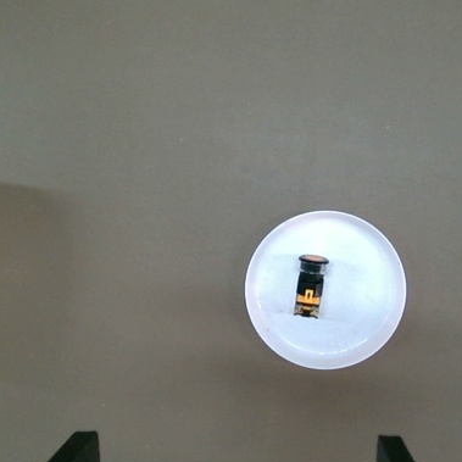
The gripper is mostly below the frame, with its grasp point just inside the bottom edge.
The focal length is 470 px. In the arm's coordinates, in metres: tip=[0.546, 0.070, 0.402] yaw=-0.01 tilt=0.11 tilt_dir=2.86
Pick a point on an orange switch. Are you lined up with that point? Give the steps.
Orange switch: at (309, 284)
Spot straight below the gripper: (297, 298)
Error right in the picture ~ 0.014 m
Error up in the picture ~ 0.016 m
Picture right, in the arm's axes = (cos(yaw), sin(yaw)) = (cos(-0.01), sin(-0.01)) = (1.000, -0.010)
Picture up, in the arm's axes = (-sin(yaw), cos(yaw)) = (0.010, 1.000)
Move = error right * picture right + error up * picture up = 0.014 * (1.000, -0.010) + 0.016 * (0.010, 1.000) = (0.014, 0.016) m
Goal = tip + move = (0.546, 0.070) + (0.014, 0.016) = (0.560, 0.086) m
Length of the move = sqrt(0.014**2 + 0.016**2) = 0.021 m
Lined up (within 0.02 m)? 0.021 >= 0.02, so no
